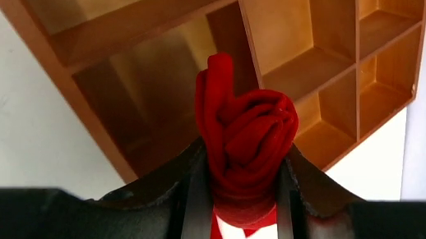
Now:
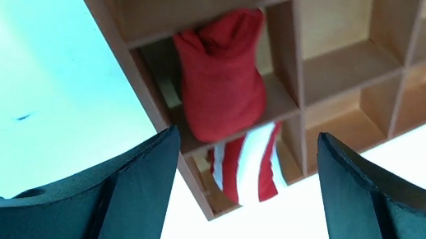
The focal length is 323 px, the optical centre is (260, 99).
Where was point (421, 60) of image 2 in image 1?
[368, 54]
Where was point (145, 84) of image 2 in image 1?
[96, 115]
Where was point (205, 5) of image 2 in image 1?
[149, 21]
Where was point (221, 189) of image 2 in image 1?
hidden
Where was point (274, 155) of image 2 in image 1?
hidden
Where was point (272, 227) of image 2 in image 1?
out of view
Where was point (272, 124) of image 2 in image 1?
hidden
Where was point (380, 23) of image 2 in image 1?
[323, 28]
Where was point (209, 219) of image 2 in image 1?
out of view
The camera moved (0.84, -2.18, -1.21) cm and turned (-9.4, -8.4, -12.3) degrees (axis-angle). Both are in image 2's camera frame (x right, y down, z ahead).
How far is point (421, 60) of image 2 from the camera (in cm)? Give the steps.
Match in image 1: (368, 54)
Lens distortion: small
Corrected for the turn = (368, 54) rotated by (9.4, 8.4, 12.3) degrees = (442, 26)
Shift in y = 26 - 60 = -34 px
Pixels from centre = 26 - 99 = -73 px
Depth = (focal length * move down - pixels from centre * move ahead) / shift = (323 * (-2.18) - (-73) * (-1.21)) / (-34) = (-704.14 - 88.33) / (-34) = -792.47 / (-34) = 23.3 cm
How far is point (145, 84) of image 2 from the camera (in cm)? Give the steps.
Match in image 1: (96, 115)
Lens distortion: small
Corrected for the turn = (96, 115) rotated by (9.4, 8.4, 12.3) degrees = (156, 34)
Shift in y = 34 - 84 = -50 px
Pixels from centre = 34 - 99 = -65 px
Depth = (focal length * move down - pixels from centre * move ahead) / shift = (323 * (-2.18) - (-65) * (-1.21)) / (-50) = (-704.14 - 78.65) / (-50) = -782.79 / (-50) = 15.7 cm
